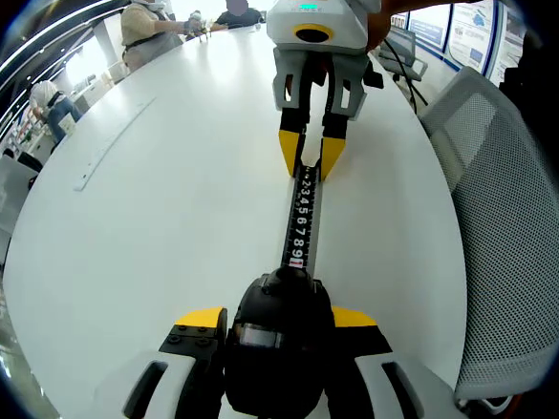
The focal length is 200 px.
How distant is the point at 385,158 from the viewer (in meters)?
0.23

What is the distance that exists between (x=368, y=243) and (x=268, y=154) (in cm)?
15.1

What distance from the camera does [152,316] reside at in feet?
0.47

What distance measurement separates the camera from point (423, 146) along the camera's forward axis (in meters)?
0.24

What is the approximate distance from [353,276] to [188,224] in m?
0.16

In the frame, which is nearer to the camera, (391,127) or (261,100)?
(391,127)

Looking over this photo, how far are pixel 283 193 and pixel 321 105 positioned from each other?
0.624ft

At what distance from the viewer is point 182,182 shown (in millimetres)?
224

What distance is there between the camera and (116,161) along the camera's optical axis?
0.27 m

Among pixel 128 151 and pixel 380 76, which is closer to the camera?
pixel 380 76

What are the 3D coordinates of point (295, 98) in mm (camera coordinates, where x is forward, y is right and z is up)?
(168, 15, 102)

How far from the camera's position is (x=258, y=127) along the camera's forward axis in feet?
0.89

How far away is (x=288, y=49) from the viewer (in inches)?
5.56

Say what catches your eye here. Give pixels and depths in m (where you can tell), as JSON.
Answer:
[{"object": "black tape measure case", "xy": [268, 352]}, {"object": "blade", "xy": [302, 222], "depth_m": 0.179}, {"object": "grey mesh chair", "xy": [516, 232]}]

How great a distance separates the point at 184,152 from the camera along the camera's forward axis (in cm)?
25.4

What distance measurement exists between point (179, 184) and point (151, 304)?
0.14 m

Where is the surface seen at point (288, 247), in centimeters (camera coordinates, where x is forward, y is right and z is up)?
(16.9, 0.7, -3.2)

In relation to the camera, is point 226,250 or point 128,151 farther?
point 128,151
